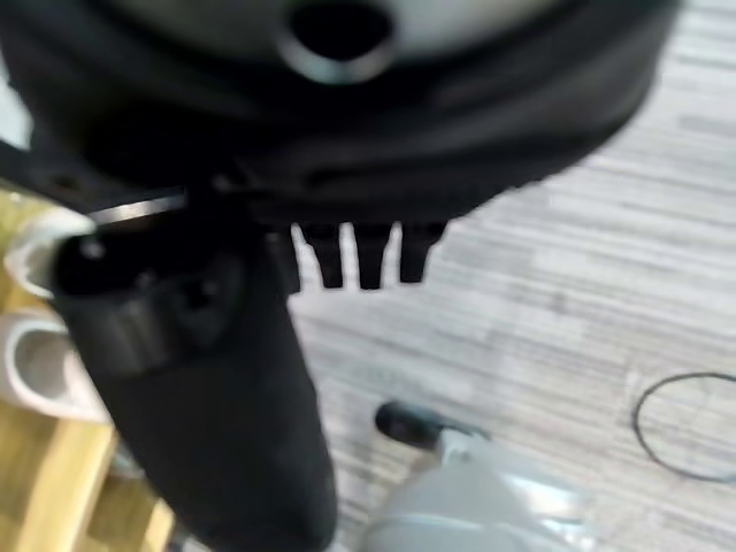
I need to know which is nearer the camera, the surface at 718,28 or the surface at 265,322.
surface at 265,322
Next, the distance between the surface at 481,381 and the surface at 627,414. (in cm) Just the number.
21.9
Is the surface at 721,101 less than 100 cm from the camera?
yes
I need the actual distance from the surface at 718,28 to the surface at 677,392, not the on-screen one. (in cm) Just the number.
66.1
how far is it the surface at 721,101 to the surface at 542,357
(in cm) Just the number.
54.5
How far is the surface at 542,357 from me, looking through this camera, in cm? Just the number.
57.7
